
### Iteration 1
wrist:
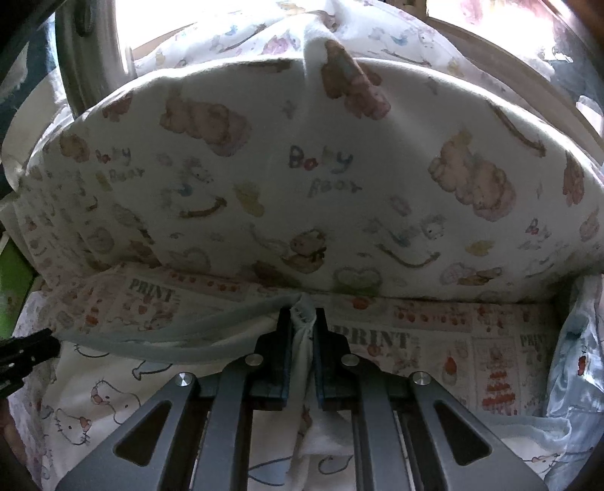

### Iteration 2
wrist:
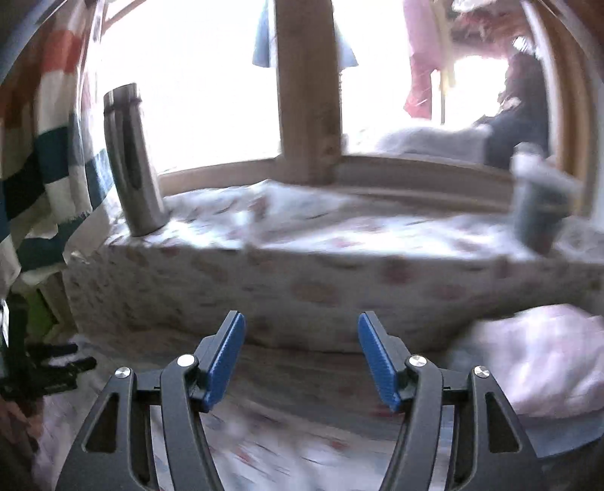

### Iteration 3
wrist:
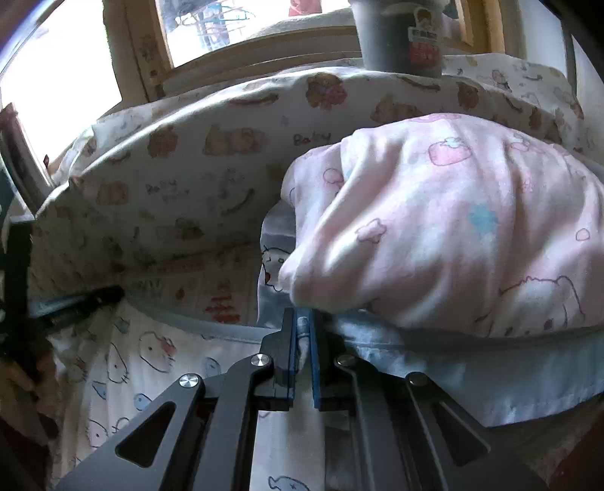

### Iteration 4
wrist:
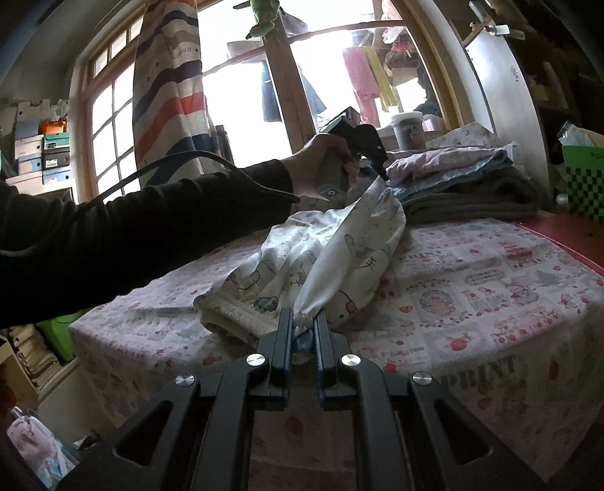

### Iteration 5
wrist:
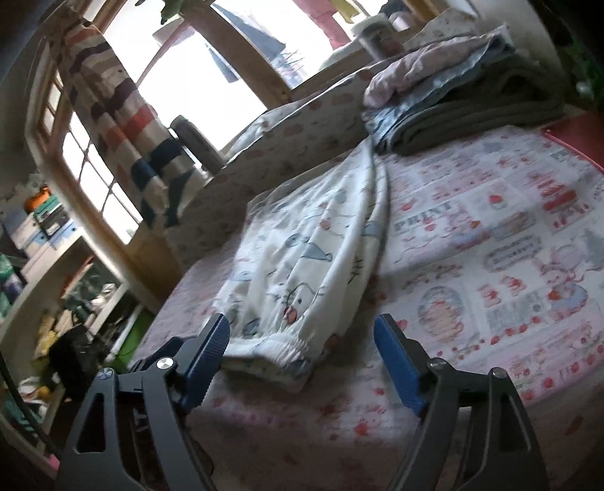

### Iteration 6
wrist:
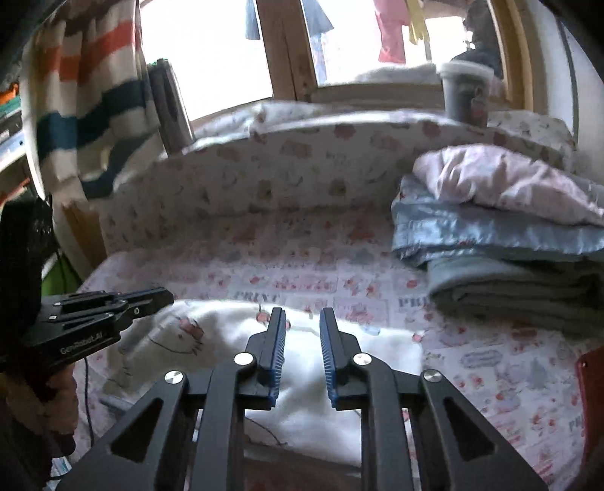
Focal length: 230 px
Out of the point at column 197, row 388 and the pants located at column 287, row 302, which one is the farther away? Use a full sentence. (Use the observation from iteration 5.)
Comparing how far the point at column 197, row 388 and the pants located at column 287, row 302 are from the camera, the farther is the pants located at column 287, row 302.
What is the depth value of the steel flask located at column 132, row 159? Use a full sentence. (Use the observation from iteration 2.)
The photo places the steel flask located at column 132, row 159 at a depth of 9 inches.
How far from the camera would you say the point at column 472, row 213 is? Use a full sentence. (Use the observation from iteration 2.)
Along the camera's viewing axis, the point at column 472, row 213 is 11 inches out.
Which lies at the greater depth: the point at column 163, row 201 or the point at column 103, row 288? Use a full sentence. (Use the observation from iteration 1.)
Between the point at column 163, row 201 and the point at column 103, row 288, the one lying at greater depth is the point at column 103, row 288.
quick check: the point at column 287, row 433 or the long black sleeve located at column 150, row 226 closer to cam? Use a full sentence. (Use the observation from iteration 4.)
Looking at the point at column 287, row 433 and the long black sleeve located at column 150, row 226, the camera sits closer to the point at column 287, row 433.
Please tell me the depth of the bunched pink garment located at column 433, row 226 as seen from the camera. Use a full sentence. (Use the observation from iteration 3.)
The camera is separated from the bunched pink garment located at column 433, row 226 by 2 inches.
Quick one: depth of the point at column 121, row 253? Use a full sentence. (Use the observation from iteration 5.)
Seen from the camera, the point at column 121, row 253 lies at a depth of 44 inches.
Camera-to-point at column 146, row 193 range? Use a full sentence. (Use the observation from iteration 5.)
From the lens, the point at column 146, row 193 is about 18 inches away.
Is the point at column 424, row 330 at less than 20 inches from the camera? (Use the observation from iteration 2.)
Yep.
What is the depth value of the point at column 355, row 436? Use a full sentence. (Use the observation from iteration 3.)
The point at column 355, row 436 sits 2 inches from the camera.
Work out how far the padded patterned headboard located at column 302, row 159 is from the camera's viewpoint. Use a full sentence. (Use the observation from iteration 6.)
The range from the camera to the padded patterned headboard located at column 302, row 159 is 13 inches.
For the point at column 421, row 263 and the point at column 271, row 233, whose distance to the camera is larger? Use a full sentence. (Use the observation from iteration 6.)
Of the pair the point at column 421, row 263 and the point at column 271, row 233, the one farther out is the point at column 271, row 233.
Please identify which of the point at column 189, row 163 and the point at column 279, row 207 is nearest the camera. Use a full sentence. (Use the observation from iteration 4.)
Of the point at column 189, row 163 and the point at column 279, row 207, the camera is closer to the point at column 279, row 207.
